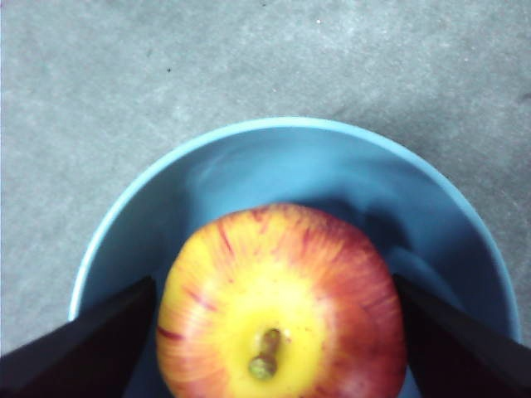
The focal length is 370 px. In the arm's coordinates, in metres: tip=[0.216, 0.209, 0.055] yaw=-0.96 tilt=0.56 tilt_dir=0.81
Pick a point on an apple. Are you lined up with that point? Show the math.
Apple: at (277, 307)
Where the gripper would land: (275, 287)
Error right in the picture ≈ 0.003 m
Error up in the picture ≈ -0.003 m
Picture right, in the arm's axes = (cos(yaw), sin(yaw)) = (cos(-0.96), sin(-0.96)) = (0.574, -0.819)
Picture up, in the arm's axes = (-sin(yaw), cos(yaw)) = (0.819, 0.574)
Move = error right × picture right + error up × picture up = 0.003 × (0.574, -0.819) + (-0.003) × (0.819, 0.574) = (-0.001, -0.004) m
New position = tip + move = (0.216, 0.209) + (-0.001, -0.004) = (0.215, 0.205) m
Distance to move = √((-0.001)² + (-0.004)²) = 0.004 m
Lined up (within 0.02 m)? 0.004 < 0.02, so yes
